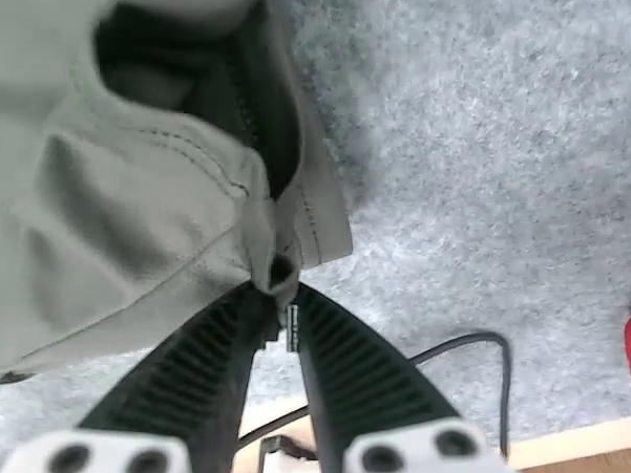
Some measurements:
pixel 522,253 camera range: 7 inches
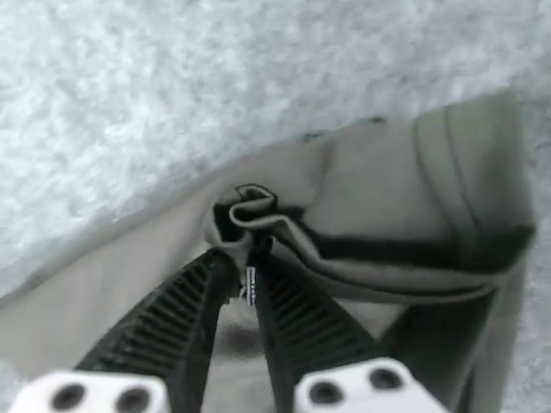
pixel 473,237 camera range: 5 inches
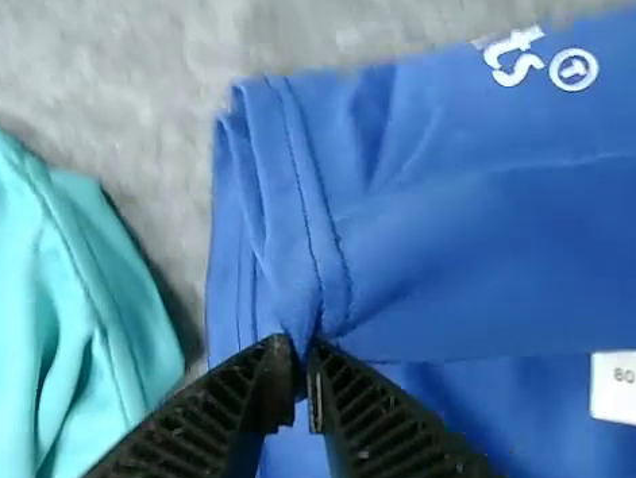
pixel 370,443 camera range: 4 inches
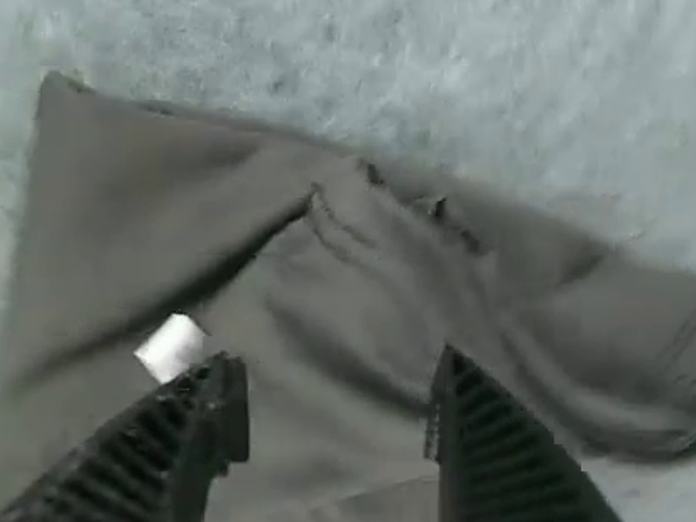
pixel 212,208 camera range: 8 inches
